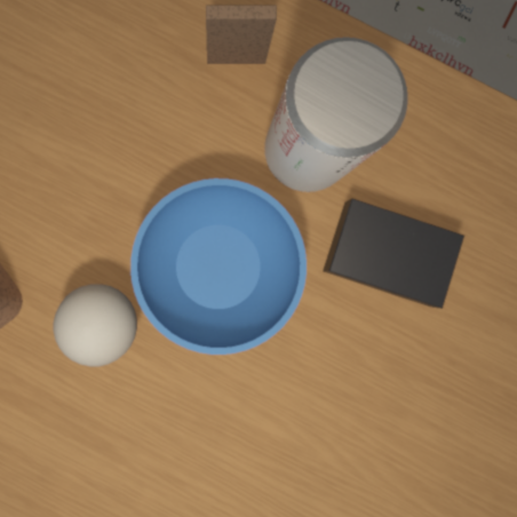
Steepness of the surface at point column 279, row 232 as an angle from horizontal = 61 deg
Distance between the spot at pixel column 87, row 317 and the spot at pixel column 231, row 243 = 12.0 cm
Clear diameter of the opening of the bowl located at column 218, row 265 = 11.0 cm
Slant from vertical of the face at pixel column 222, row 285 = 90 deg
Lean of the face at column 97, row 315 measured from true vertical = 67 deg
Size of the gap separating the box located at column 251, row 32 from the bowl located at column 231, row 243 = 9.7 cm
